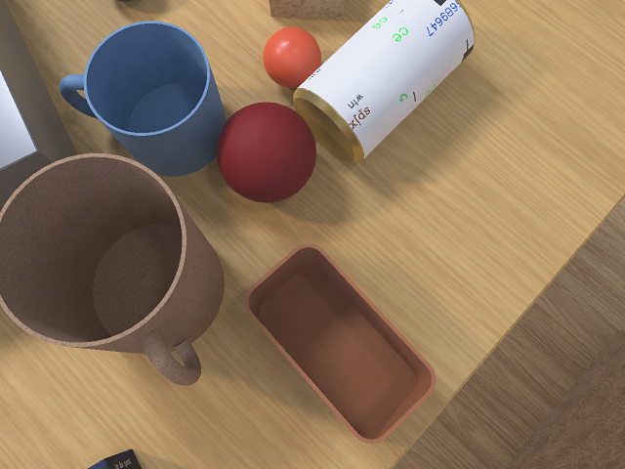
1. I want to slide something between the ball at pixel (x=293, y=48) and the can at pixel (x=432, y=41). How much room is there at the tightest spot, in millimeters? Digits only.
6
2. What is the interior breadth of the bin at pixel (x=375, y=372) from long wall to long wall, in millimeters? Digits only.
54
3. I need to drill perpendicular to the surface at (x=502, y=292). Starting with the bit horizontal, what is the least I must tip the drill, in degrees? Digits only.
90
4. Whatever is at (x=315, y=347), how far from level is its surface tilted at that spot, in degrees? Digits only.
0
